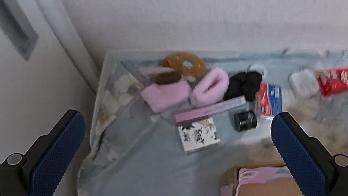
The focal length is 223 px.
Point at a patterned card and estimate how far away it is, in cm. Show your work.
Location: (197, 134)
Opposite edges: (181, 140), (216, 129)
Apparent size = sqrt((216 - 181)^2 + (140 - 129)^2) = 37 px
Physical size: about 6.4 cm
Depth = focal length * physical size / apparent size = 223 * 6.4 / 37 = 38.6 cm
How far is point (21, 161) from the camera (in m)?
0.06
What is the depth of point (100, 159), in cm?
34.8
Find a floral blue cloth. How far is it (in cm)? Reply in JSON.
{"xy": [142, 175], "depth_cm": 33.5}
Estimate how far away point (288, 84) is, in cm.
42.4
